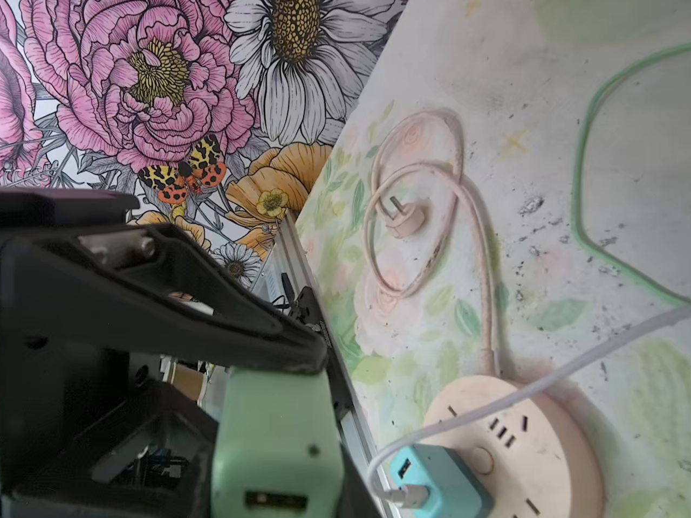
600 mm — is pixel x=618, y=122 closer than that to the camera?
yep

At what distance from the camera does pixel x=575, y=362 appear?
258 mm, roughly.

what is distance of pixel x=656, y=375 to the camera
Close to 229 mm.

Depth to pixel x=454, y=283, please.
Approximately 347 mm.

